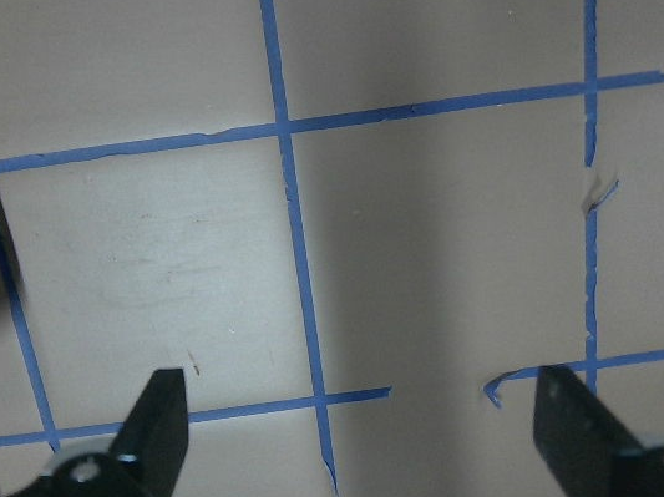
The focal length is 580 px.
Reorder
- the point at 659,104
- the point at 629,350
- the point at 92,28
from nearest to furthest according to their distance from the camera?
1. the point at 92,28
2. the point at 659,104
3. the point at 629,350

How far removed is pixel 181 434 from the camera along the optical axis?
0.455 ft

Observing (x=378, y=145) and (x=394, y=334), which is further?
(x=394, y=334)

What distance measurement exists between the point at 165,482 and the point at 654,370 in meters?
0.508

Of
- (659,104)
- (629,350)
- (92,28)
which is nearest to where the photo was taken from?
(92,28)

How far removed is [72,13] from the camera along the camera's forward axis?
41.2cm

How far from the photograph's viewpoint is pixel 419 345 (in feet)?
1.636

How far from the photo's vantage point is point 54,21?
16.23 inches

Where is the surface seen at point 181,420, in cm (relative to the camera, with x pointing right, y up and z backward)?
(-3.6, -4.1, -13.9)

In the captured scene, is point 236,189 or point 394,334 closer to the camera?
point 236,189

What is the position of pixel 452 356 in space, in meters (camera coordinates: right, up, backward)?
(0.103, -0.093, -0.503)

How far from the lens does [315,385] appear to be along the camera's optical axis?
50.4 cm

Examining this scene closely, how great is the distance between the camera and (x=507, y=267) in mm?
483

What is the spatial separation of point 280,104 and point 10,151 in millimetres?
209

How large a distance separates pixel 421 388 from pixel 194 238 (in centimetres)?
23.2

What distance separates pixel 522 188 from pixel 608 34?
0.422 ft

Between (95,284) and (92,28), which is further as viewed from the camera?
(95,284)

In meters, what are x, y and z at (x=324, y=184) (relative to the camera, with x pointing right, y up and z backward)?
(-0.006, 0.050, -0.456)

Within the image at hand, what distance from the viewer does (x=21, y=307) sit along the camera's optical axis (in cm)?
47.0

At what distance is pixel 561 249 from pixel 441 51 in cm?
18.8

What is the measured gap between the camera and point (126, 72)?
1.395ft

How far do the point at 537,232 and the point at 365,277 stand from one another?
14.4 centimetres

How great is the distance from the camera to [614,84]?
0.447 meters
